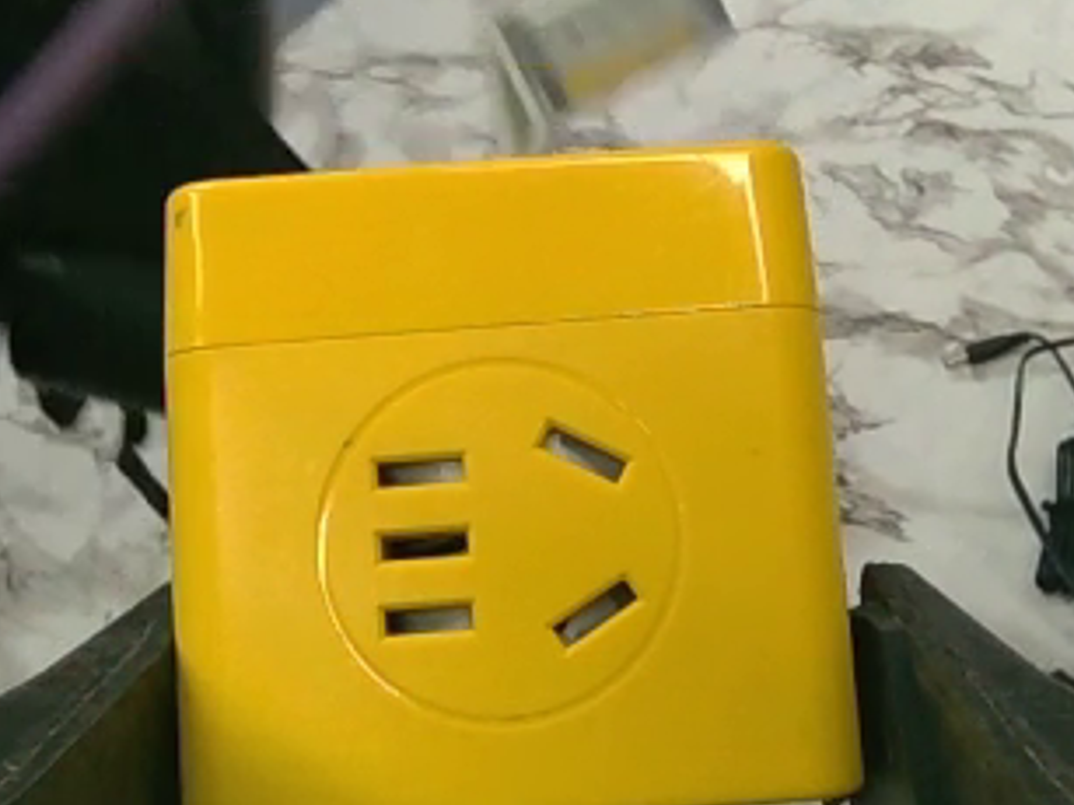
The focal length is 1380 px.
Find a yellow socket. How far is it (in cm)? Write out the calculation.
Pixel: (502, 495)
Opposite edges: (172, 597), (842, 557)
Apparent span = √((842 − 172)² + (597 − 557)²) = 671 px
Physical span ≈ 5.7 cm
Depth = focal length × physical span / apparent span = 1380 × 5.7 / 671 = 11.7 cm
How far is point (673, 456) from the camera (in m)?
0.116
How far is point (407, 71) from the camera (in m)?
0.825
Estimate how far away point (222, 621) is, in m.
0.114
